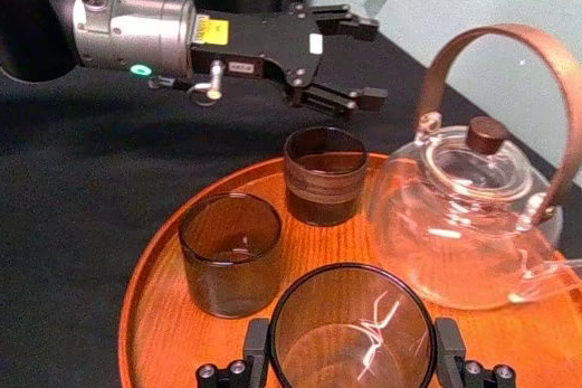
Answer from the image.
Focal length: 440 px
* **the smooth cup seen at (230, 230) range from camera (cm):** 33.1
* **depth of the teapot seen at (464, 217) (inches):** 11.3
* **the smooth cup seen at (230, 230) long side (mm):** 84
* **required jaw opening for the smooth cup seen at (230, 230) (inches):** 2.3
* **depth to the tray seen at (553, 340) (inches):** 12.1
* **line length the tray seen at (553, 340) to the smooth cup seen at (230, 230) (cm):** 24.6
